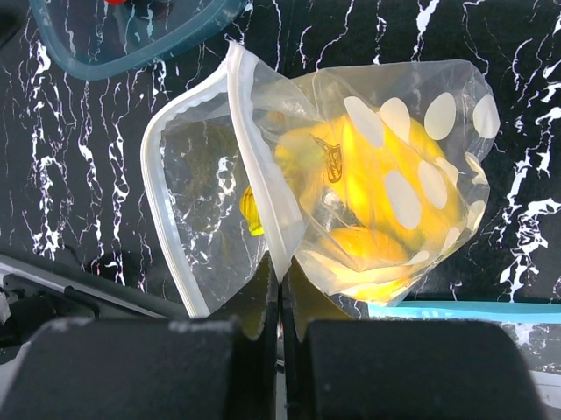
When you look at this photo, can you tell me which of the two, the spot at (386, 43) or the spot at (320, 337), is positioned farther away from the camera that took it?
the spot at (386, 43)
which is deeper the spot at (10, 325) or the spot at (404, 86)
the spot at (10, 325)
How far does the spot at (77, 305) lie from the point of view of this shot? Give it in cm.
about 50.3 centimetres
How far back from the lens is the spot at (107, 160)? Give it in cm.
about 45.2 centimetres
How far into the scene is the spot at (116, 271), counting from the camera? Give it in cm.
about 47.9 centimetres
